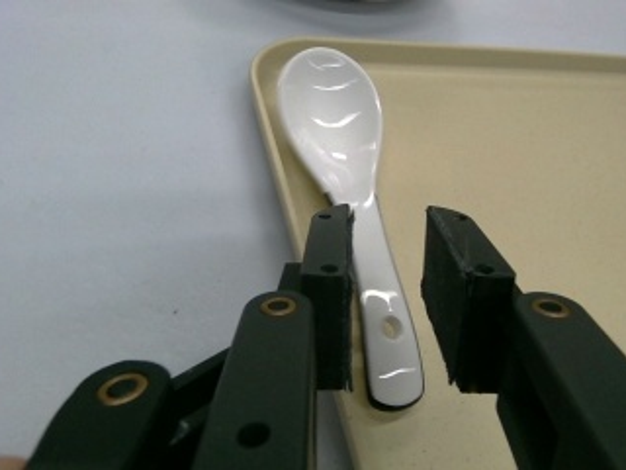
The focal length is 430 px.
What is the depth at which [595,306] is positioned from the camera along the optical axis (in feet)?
0.493

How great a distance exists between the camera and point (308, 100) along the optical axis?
16.2cm

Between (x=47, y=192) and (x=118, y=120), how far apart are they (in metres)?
0.040

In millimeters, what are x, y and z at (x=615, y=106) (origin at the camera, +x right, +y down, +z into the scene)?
(181, -77, 239)

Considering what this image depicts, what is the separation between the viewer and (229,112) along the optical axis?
0.179 m

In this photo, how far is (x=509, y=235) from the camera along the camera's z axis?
0.162 m

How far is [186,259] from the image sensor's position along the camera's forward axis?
137 millimetres

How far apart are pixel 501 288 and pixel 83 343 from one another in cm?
10.7

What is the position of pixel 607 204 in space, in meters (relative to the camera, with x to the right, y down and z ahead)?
(0.136, -0.014, 0.186)

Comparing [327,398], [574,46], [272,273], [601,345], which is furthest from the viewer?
[574,46]

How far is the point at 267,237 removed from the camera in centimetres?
14.7

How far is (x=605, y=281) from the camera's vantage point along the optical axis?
15.9 centimetres

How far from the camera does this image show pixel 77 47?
0.608 feet

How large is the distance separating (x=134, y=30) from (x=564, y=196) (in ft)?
0.689

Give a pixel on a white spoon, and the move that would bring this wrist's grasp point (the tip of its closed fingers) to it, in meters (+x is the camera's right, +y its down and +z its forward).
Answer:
(353, 185), offset (-0.005, -0.019, 0.035)

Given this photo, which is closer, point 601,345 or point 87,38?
point 601,345

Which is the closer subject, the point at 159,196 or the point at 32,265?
the point at 32,265

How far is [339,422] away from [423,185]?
9.6 centimetres
